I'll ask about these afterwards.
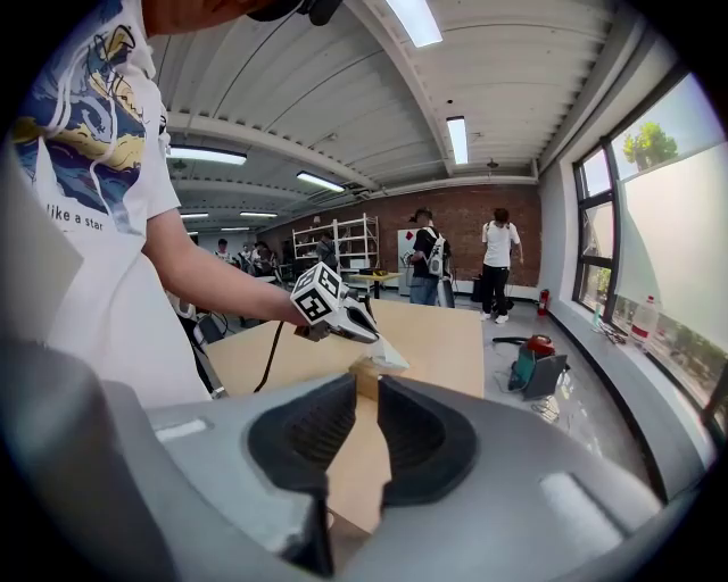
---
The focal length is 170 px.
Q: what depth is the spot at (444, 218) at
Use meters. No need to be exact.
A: 3.5 metres
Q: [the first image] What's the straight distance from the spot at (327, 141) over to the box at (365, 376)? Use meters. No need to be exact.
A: 3.2 metres
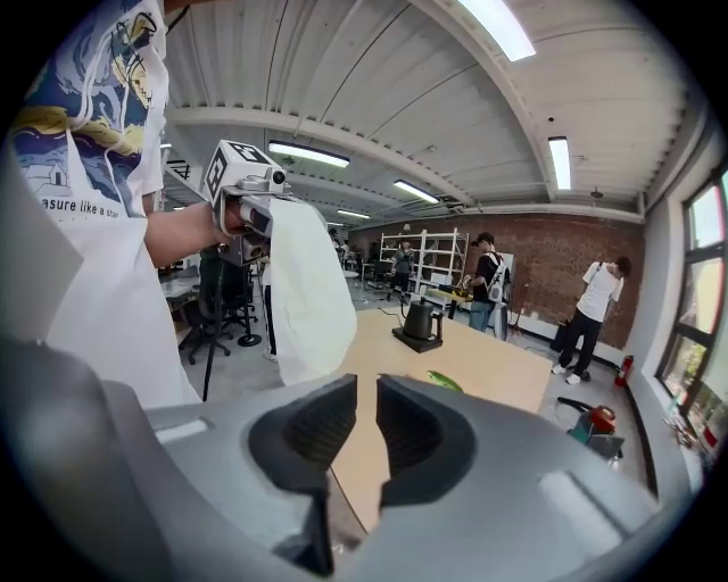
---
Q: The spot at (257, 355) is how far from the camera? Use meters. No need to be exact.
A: 1.6 metres
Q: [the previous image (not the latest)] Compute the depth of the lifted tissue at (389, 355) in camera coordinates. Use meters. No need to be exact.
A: 0.4 metres
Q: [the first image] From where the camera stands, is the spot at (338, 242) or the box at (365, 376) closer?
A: The box at (365, 376)
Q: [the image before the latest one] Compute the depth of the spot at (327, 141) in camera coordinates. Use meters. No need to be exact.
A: 2.2 metres
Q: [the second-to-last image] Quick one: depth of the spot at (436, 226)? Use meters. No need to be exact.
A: 3.7 metres
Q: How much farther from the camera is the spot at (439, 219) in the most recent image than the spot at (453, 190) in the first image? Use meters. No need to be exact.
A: 1.3 metres
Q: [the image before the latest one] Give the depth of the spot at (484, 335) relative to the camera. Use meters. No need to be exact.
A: 2.0 metres
